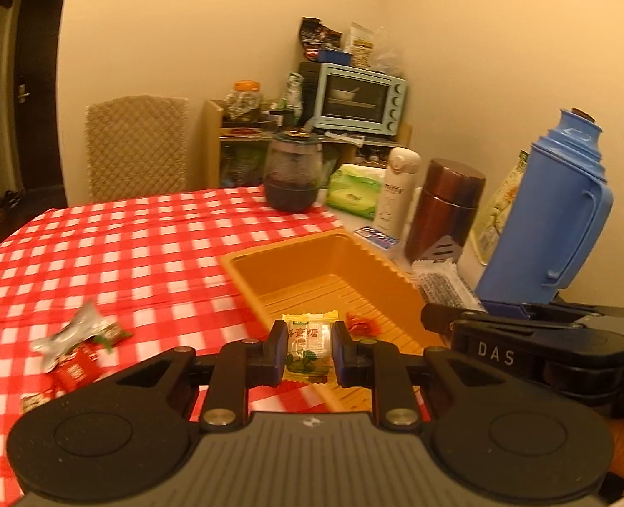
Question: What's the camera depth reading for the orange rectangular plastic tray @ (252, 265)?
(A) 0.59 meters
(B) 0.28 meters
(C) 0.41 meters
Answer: C

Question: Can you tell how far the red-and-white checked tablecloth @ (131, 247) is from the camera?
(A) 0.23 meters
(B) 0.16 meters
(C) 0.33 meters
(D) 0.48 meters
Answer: D

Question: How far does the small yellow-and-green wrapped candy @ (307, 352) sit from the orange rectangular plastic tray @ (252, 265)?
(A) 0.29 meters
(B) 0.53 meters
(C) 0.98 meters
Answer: A

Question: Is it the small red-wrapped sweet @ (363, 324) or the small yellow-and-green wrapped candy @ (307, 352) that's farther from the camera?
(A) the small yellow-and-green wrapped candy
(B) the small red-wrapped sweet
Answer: B

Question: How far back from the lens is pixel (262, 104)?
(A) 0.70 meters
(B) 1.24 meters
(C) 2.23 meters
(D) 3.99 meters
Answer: B

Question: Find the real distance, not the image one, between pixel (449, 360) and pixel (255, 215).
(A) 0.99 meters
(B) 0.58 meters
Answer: B

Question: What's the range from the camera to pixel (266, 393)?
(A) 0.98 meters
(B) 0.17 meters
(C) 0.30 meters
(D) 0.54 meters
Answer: C

